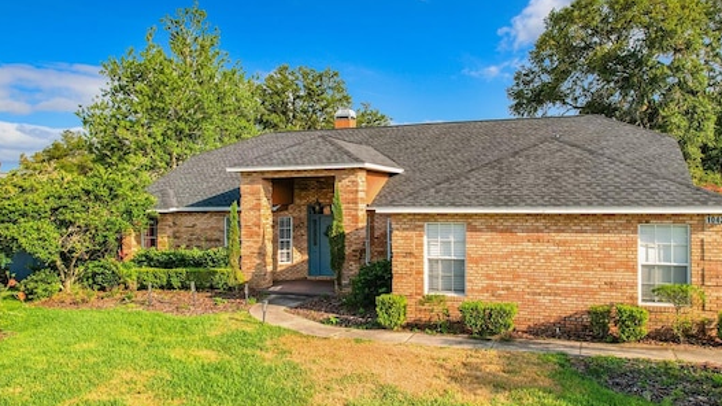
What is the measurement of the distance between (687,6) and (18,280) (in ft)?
106

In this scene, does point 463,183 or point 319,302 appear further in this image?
point 319,302

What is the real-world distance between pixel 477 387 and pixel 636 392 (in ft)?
7.52

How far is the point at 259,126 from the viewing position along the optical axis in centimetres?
5129

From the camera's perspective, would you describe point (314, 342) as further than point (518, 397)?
Yes

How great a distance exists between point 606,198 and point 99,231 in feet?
48.9

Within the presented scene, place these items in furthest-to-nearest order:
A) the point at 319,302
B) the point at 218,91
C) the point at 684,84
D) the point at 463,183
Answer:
1. the point at 218,91
2. the point at 684,84
3. the point at 319,302
4. the point at 463,183

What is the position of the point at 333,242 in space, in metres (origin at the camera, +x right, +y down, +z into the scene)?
(-0.83, 1.18, 15.70)

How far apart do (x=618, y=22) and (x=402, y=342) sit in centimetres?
2461

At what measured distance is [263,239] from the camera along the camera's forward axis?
17202 millimetres

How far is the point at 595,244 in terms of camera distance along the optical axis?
11147mm

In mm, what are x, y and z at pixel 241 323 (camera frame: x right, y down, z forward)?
(-2925, 2941, 12762)

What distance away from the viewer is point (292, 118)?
5214 cm

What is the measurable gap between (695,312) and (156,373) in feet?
34.1

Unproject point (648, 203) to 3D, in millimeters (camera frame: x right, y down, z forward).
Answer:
(5814, 16, 10564)

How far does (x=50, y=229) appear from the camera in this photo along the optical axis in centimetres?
1556

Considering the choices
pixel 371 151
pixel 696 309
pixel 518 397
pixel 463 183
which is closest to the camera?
pixel 518 397

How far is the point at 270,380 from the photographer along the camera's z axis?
27.3ft

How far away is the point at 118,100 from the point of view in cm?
3424

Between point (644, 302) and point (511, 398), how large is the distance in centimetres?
526

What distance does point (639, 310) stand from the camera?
10478 millimetres

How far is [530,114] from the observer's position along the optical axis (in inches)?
1354

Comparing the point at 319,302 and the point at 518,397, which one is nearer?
the point at 518,397
